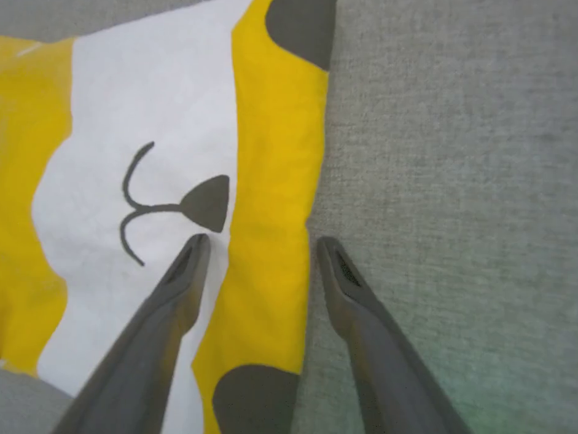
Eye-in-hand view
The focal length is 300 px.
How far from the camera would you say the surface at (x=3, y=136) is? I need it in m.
0.149
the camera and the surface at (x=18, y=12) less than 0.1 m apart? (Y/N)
N
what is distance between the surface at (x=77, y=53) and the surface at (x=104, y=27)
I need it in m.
0.018
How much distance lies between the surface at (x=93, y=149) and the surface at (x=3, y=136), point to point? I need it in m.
0.071
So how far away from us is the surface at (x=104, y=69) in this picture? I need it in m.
0.132
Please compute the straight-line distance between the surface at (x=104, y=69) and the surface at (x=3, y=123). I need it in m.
0.077
